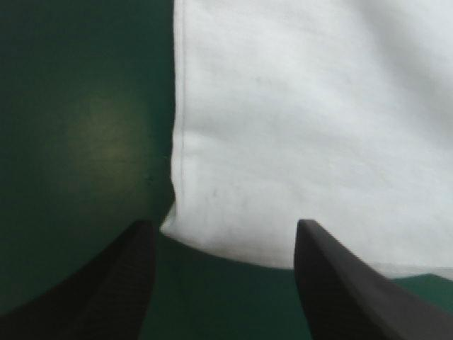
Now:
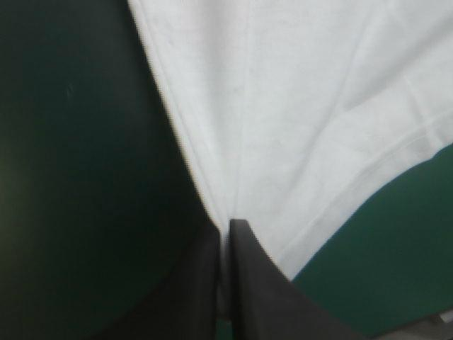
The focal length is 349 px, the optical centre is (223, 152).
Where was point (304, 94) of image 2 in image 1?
out of view
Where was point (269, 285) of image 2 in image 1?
on the gripper
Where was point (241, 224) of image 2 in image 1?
on the gripper
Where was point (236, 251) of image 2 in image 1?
on the gripper
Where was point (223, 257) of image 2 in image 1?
on the gripper
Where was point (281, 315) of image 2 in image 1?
on the gripper
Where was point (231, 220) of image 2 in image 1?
on the gripper
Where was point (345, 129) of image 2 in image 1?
out of view
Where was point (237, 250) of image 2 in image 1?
on the gripper
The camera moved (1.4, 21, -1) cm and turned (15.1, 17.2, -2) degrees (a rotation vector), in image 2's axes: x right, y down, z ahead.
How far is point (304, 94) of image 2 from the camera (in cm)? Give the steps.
Same point in image 1: out of view, so can't triangulate
Estimated depth ~ 17.6 cm
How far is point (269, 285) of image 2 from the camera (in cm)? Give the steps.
Same point in image 1: it moves with the camera, so can't triangulate
Estimated depth ~ 7.8 cm
